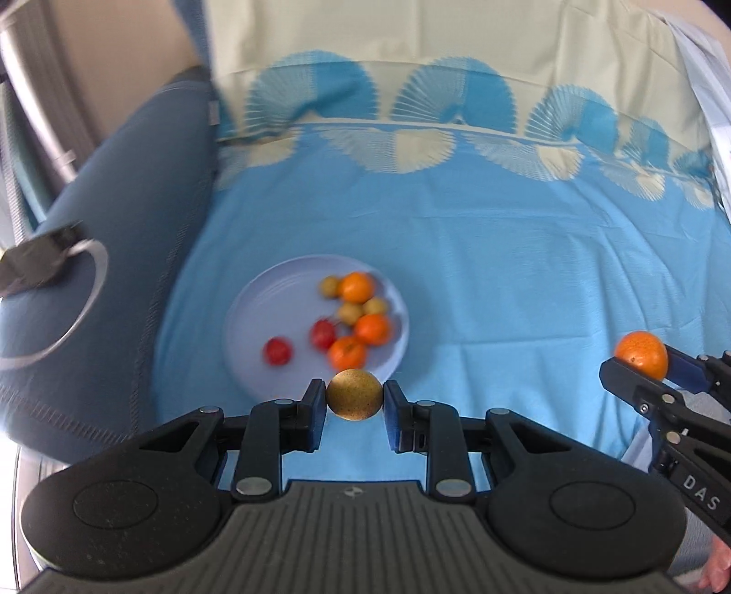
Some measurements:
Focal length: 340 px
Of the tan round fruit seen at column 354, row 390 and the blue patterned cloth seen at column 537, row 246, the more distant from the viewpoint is the blue patterned cloth.
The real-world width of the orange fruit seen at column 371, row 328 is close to 3.8 cm.
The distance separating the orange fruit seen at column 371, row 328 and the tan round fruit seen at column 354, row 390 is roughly 21.3 cm.
